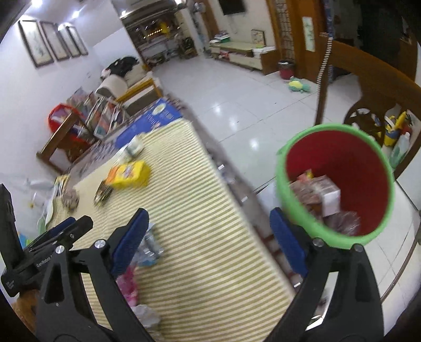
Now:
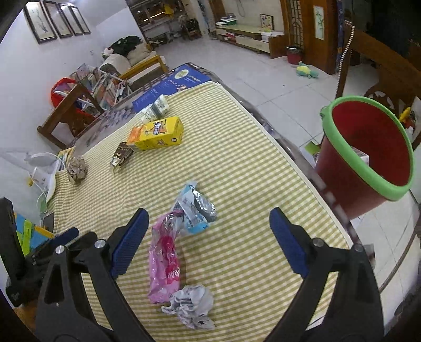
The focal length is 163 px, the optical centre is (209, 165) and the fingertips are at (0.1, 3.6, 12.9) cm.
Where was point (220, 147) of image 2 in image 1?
[178, 190]
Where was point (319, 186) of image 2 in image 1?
[263, 234]
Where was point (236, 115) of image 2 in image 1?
[196, 158]
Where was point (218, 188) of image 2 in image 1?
[172, 229]
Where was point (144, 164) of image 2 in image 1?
[119, 201]
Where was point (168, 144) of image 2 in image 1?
[137, 185]
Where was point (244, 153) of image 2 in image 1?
[197, 198]
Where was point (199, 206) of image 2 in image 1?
[149, 245]
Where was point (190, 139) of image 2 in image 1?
[155, 181]
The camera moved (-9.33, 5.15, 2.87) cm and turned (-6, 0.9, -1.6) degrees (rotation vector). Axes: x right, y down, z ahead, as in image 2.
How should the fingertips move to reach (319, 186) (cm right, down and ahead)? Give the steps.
Same point in image 1: (263, 234)
Lens distortion: too large to triangulate
Estimated depth ~ 21.2 cm
Right of the camera ~ 17.4 cm
Down from the camera ~ 3.5 cm
Offset = (right, down, depth) - fingertips = (17.4, 3.5, 21.2) - (0.1, 3.6, 12.9) = (17.3, -0.1, 8.3) cm
Between the fingers? no
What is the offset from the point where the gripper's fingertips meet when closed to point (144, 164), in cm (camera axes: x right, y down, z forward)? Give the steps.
Same point in image 1: (119, 201)
Lens distortion: too large to triangulate
Estimated depth ~ 34.1 cm
Right of the camera ~ -14.4 cm
Down from the camera ~ -0.2 cm
Offset = (right, down, depth) - fingertips = (-14.4, -0.2, 34.1) - (0.1, 3.6, 12.9) = (-14.5, -3.8, 21.2) cm
Between the fingers? no
